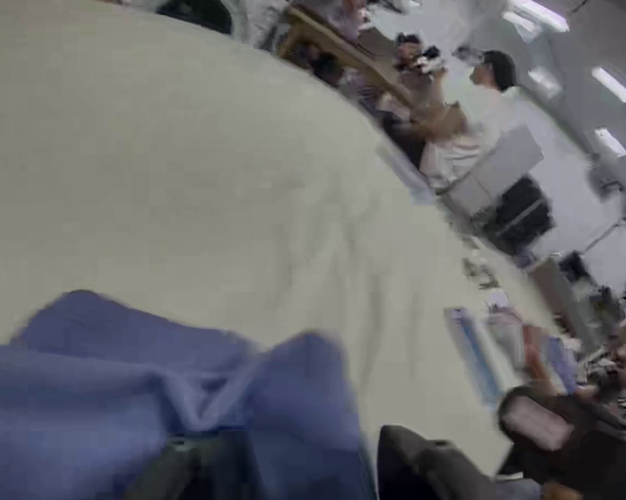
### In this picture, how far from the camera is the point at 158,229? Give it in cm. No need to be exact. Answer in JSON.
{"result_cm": 17}

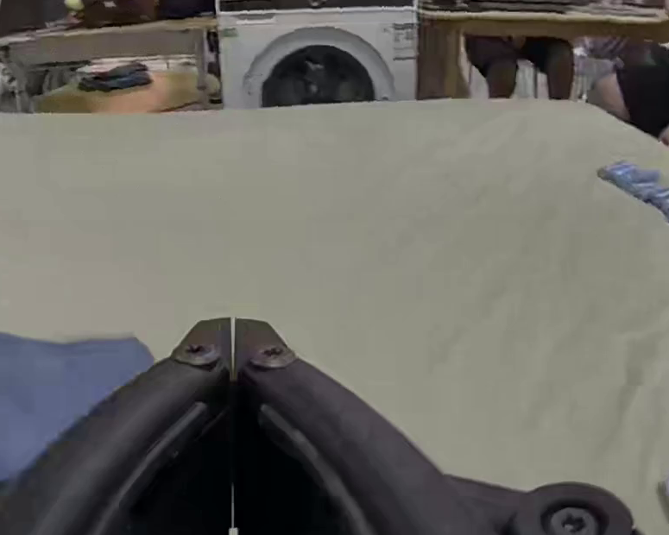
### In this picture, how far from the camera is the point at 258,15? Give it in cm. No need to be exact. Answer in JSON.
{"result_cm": 124}

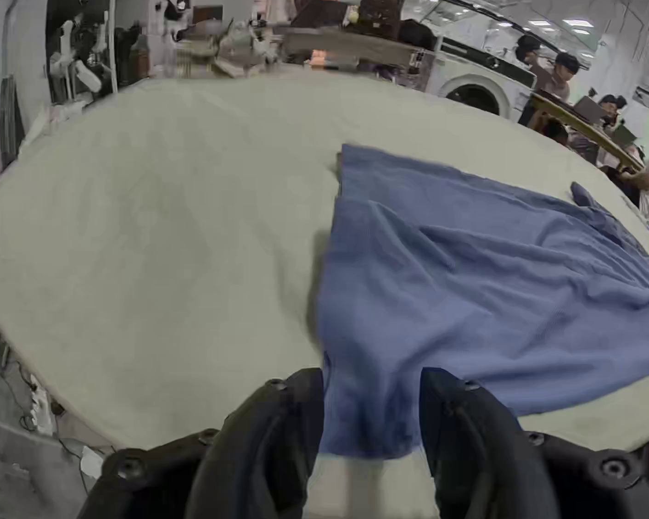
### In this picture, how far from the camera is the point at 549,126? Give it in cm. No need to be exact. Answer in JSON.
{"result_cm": 150}

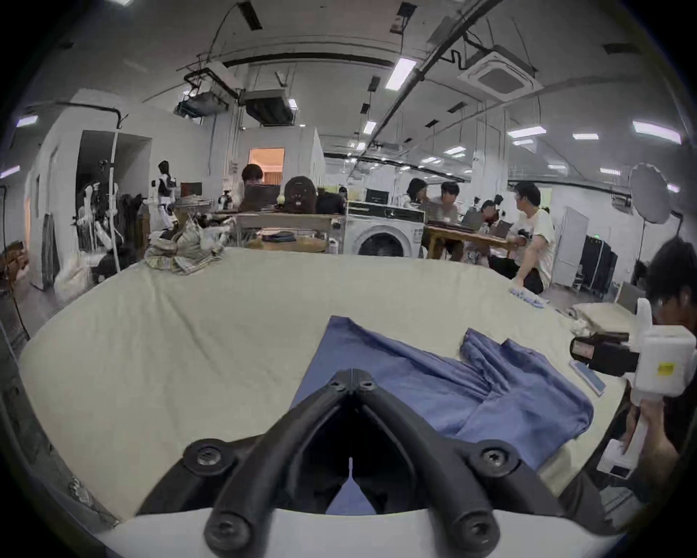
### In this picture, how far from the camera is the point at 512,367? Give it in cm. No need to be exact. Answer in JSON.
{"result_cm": 32}

